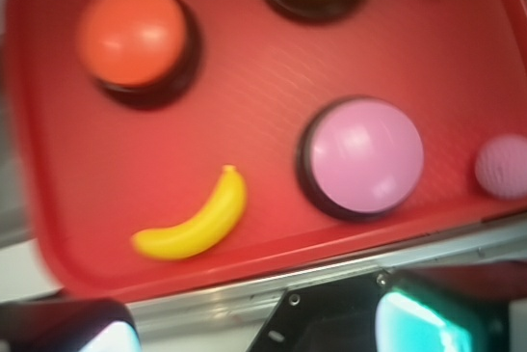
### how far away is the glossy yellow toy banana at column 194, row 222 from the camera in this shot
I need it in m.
0.216

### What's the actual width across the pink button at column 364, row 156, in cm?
7.4

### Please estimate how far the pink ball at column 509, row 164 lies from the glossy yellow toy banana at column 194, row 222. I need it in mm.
215

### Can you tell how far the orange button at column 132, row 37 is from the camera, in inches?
7.8

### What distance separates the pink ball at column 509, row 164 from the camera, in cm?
20.1

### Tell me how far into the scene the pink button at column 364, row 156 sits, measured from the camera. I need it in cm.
19.8

